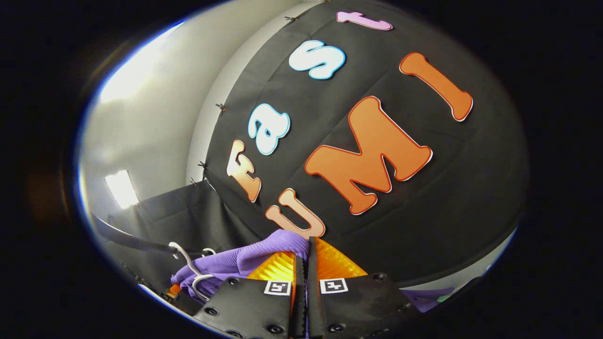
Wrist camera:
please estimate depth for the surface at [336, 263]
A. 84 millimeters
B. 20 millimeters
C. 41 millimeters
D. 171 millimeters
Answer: A.
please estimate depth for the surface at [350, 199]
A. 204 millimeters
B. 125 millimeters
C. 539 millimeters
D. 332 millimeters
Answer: C.
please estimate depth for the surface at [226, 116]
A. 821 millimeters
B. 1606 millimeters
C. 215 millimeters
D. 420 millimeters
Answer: A.
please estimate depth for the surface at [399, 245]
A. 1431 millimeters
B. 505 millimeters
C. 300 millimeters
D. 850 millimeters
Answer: B.
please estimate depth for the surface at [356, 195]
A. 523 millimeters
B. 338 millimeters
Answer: A.
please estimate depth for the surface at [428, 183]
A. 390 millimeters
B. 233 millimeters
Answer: A.
